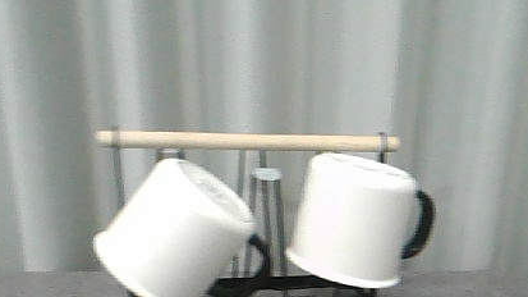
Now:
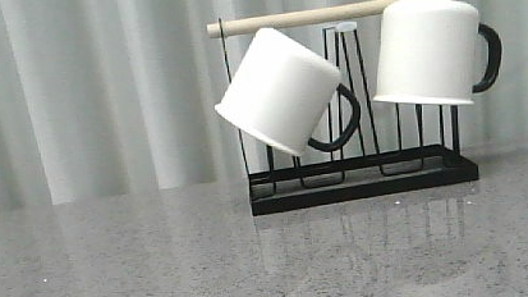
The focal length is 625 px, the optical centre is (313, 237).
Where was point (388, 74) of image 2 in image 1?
[306, 236]
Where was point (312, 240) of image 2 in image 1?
out of view
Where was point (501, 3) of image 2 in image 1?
[442, 129]
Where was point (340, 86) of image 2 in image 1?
[252, 237]
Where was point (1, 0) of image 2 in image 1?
out of view
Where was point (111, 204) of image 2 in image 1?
out of view
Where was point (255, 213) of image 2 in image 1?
out of view
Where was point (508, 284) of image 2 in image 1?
out of view
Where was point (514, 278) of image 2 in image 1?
out of view
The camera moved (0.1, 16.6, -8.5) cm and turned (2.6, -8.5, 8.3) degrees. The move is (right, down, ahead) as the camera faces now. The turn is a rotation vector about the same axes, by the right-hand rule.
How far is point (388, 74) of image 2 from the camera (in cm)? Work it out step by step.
Match in image 1: (306, 236)
Lens distortion: small
Corrected for the turn = (306, 236) rotated by (-2.6, 8.5, -8.3) degrees = (401, 259)
Parallax in y = 259 − 74 = 185 px
Pixels from centre = 259 − 237 = 22 px
Depth = (focal length × move down − pixels from centre × move ahead) ÷ parallax = (625 × 16.6 − 22 × (-8.5)) ÷ 185 = (10375 − (-187)) ÷ 185 = 10562 ÷ 185 = 57.1 cm
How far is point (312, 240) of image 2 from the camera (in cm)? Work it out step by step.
Match in image 1: out of view, so can't triangulate
Depth by eye ≈ 52.2 cm
